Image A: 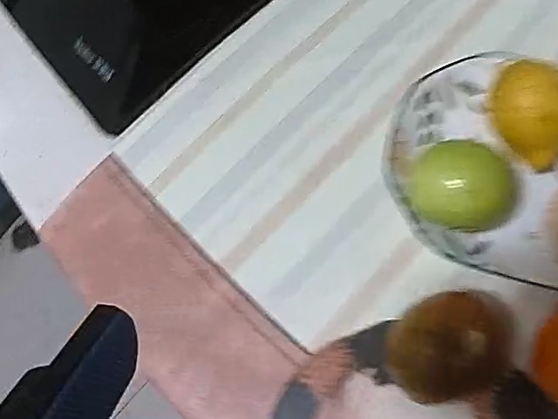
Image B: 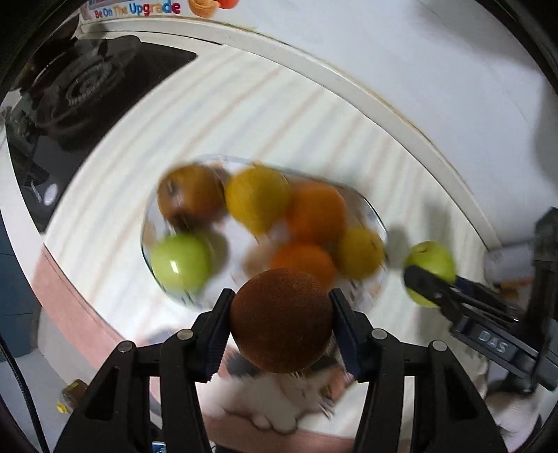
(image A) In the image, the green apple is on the right.
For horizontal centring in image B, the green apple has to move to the right.
